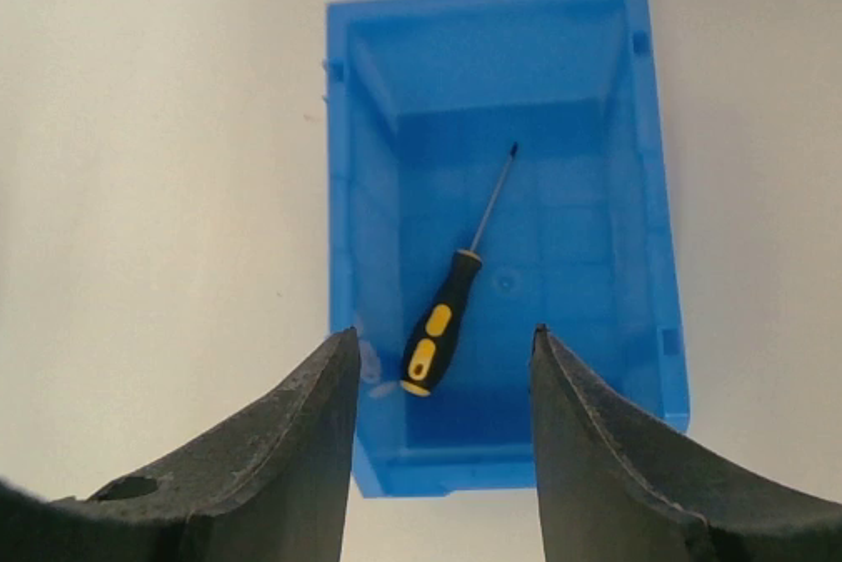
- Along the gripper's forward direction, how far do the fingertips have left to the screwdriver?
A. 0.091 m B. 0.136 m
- B
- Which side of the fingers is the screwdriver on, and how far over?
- 0.008 m to the left
